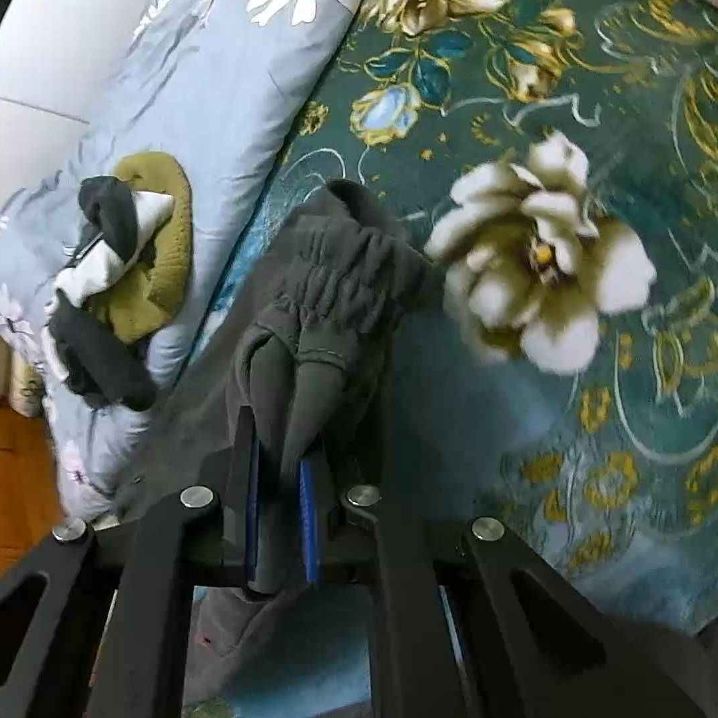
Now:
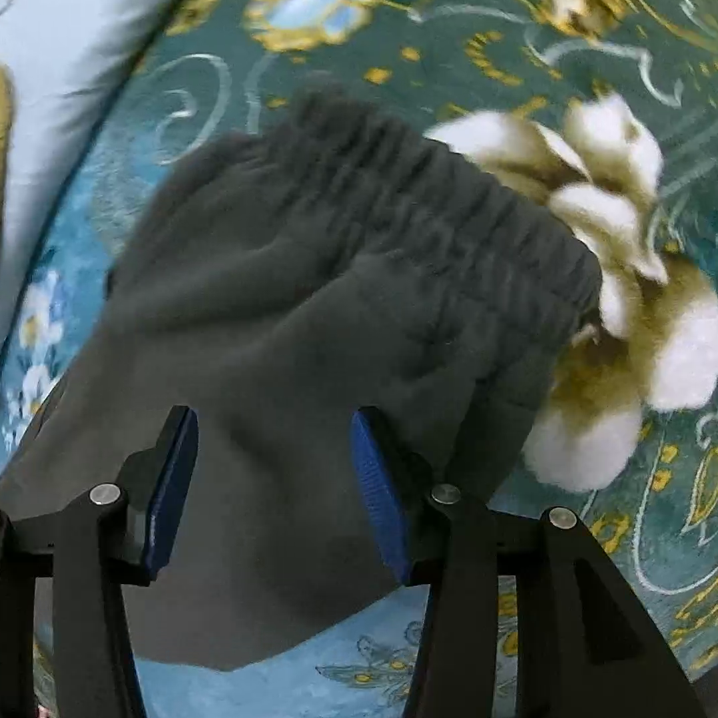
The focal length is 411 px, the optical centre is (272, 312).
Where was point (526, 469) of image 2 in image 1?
[529, 362]
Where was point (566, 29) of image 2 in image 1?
[525, 98]
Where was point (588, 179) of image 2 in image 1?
[543, 188]
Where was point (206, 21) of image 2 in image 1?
[322, 125]
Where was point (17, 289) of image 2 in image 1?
[201, 315]
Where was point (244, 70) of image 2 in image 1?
[355, 158]
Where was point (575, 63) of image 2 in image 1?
[531, 120]
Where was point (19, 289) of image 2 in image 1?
[203, 315]
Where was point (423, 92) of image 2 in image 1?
[451, 161]
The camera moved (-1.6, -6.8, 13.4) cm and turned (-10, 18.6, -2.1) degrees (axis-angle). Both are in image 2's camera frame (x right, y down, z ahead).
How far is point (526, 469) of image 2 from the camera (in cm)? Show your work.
In image 1: (529, 362)
Lens distortion: too large to triangulate
Estimated depth ≈ 12.9 cm
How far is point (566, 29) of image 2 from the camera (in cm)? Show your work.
In image 1: (525, 98)
Lens distortion: too large to triangulate
Estimated depth ≈ 11.4 cm
